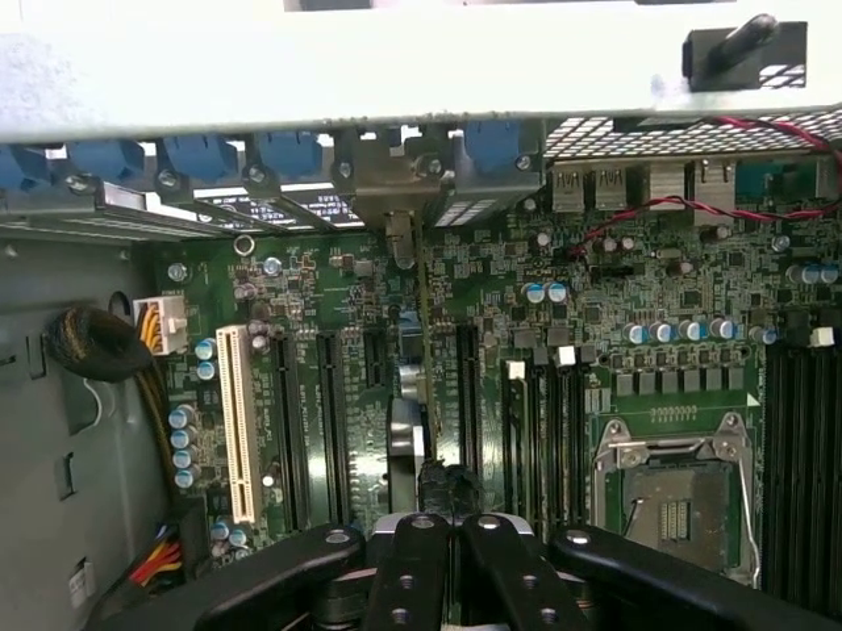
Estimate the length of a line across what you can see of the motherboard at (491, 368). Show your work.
True span ≈ 27.5 cm
Edges: (169, 355), (766, 380)
Span in the image = √((766 − 169)² + (380 − 355)²) = 598 px
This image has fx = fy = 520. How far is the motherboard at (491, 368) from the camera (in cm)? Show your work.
Distance = focal length × true span / span in the image = 520 × 27.5 / 598 = 23.9 cm
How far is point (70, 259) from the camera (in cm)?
18.1
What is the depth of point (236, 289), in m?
0.219
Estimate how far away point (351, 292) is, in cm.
23.0
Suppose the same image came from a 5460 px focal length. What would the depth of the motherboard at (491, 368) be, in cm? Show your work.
Distance = focal length × true span / span in the image = 5460 × 27.5 / 598 = 251.1 cm
